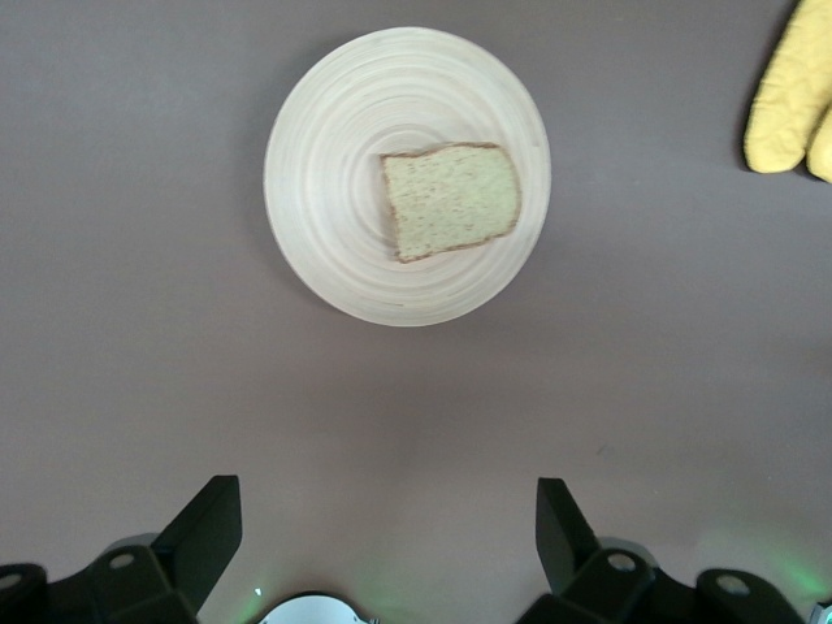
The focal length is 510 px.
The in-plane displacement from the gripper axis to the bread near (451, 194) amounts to 4.4 centimetres to the right and 16.1 centimetres up.
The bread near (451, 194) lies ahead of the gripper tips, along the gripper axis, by 39.6 centimetres.
